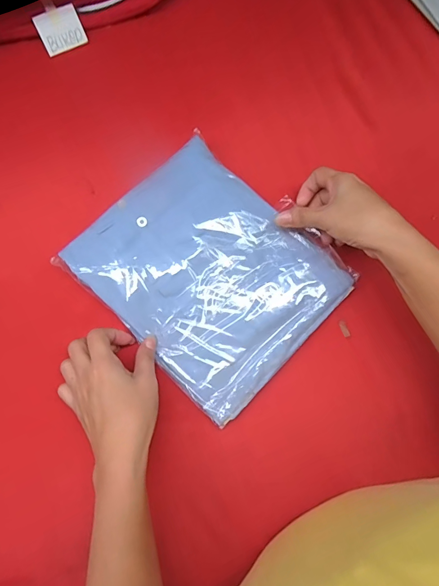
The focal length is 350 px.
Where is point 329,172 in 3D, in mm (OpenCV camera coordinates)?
(114, -124, 367)

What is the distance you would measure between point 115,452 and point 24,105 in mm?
436

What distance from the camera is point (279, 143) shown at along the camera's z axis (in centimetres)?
44.9

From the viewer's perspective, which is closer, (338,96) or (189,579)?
(189,579)

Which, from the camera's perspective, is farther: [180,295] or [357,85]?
[357,85]

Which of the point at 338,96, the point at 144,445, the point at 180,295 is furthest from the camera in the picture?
the point at 338,96

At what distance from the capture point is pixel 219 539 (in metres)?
0.33

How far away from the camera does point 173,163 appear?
1.293ft

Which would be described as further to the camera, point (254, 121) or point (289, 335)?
point (254, 121)

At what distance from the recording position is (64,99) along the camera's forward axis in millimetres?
450

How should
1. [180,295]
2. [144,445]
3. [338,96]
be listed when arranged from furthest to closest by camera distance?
1. [338,96]
2. [180,295]
3. [144,445]

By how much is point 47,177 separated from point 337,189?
332 millimetres

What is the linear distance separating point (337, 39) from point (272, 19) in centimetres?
9.1

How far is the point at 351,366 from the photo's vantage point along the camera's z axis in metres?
0.39

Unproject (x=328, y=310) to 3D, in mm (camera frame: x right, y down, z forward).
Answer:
(116, 19, 383)

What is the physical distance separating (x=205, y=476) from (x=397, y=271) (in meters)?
0.27

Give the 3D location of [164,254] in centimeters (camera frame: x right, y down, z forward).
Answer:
(-5.7, -4.0, 36.6)

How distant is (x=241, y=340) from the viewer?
14.33 inches

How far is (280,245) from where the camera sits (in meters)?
0.39

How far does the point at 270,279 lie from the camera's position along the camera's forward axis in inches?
14.82

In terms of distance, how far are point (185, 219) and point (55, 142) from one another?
8.12 inches

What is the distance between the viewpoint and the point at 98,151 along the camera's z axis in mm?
426

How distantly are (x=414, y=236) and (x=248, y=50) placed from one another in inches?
13.36
